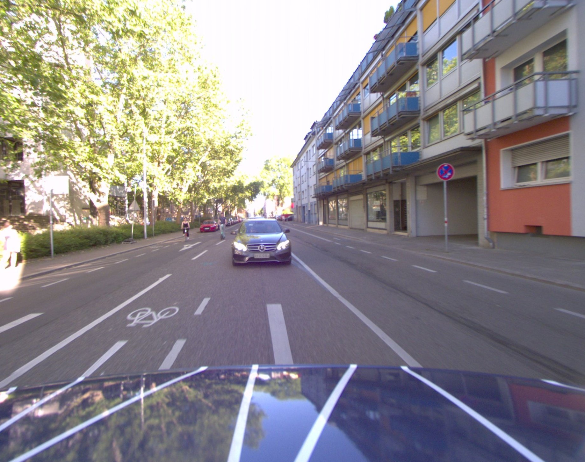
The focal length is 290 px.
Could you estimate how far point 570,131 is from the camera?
335 inches

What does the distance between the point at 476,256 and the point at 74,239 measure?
17.6 metres

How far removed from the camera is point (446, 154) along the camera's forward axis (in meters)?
13.7

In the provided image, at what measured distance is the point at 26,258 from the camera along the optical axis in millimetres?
10135

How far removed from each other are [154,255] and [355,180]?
16070mm

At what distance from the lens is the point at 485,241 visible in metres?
11.9

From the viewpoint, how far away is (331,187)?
3130 cm

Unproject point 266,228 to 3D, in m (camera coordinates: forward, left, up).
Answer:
(10.13, 0.99, 0.10)

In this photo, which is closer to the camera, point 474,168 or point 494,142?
point 494,142

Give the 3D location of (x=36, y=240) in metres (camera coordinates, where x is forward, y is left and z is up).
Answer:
(11.16, 11.02, -0.43)

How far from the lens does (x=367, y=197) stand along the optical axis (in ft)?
76.4

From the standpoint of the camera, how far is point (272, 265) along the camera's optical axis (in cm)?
963

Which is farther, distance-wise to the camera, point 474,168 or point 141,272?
point 474,168

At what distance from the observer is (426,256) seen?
11580 mm

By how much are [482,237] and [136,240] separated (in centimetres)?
2029

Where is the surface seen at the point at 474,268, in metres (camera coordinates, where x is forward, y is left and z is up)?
(8.94, -5.02, -1.03)

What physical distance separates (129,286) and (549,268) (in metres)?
10.9

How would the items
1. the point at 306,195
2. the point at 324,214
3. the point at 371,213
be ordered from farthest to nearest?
the point at 306,195, the point at 324,214, the point at 371,213

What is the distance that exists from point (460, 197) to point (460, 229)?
1803 mm

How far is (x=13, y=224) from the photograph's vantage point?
17602 mm

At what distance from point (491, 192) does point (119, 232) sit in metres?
19.2

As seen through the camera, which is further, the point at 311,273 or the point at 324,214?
the point at 324,214

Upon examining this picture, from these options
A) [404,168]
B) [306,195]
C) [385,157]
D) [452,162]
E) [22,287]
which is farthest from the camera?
[306,195]
